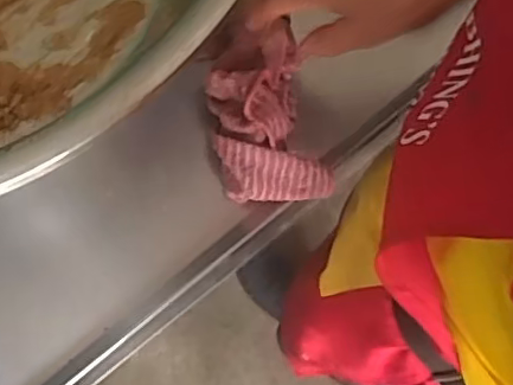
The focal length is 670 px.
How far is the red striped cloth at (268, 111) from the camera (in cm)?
58.0
